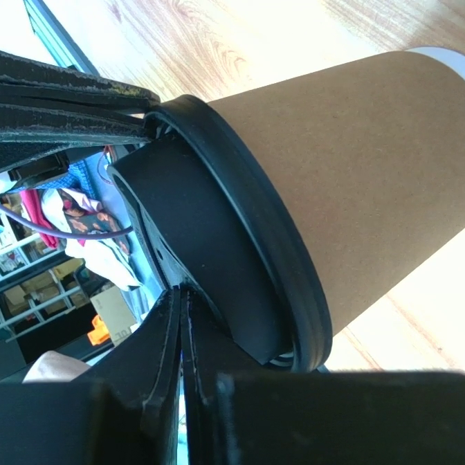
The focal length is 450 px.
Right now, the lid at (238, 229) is 5.2 centimetres from the gripper tips.
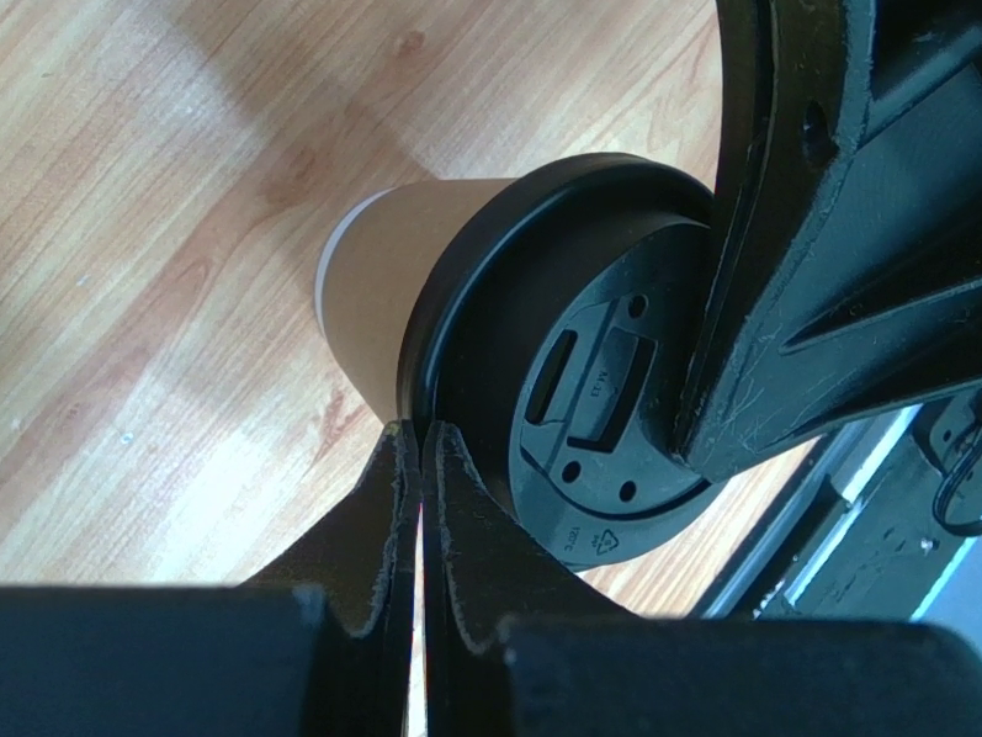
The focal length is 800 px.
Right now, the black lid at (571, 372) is 3.1 centimetres from the gripper tips.
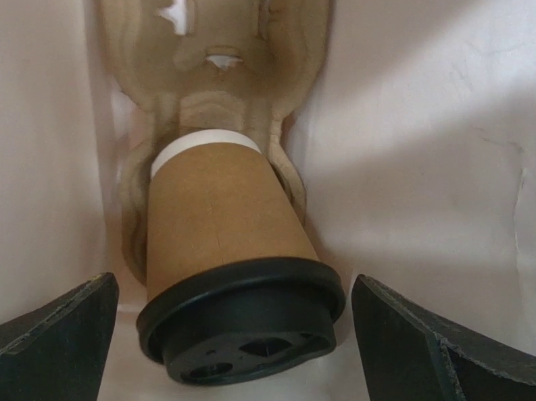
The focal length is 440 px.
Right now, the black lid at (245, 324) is 3.1 centimetres from the gripper tips.
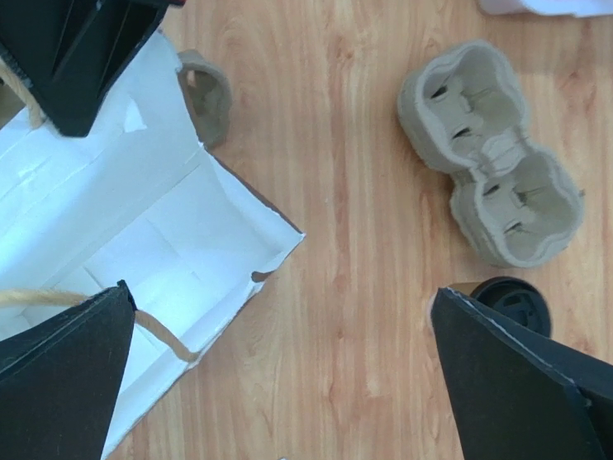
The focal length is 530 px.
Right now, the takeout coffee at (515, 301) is 37.1 centimetres from the gripper tips.
